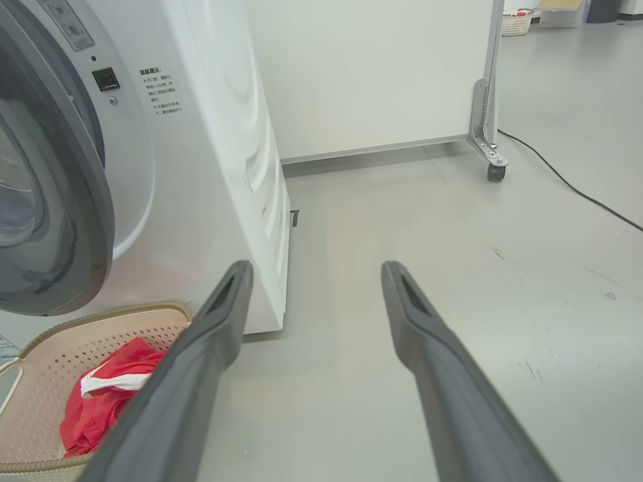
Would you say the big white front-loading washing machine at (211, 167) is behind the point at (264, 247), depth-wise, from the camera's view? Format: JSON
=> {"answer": false}
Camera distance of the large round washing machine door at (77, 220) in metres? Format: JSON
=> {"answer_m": 0.265}
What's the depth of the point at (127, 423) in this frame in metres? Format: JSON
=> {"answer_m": 0.054}
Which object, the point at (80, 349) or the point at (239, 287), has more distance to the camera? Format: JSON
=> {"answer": "point at (80, 349)"}
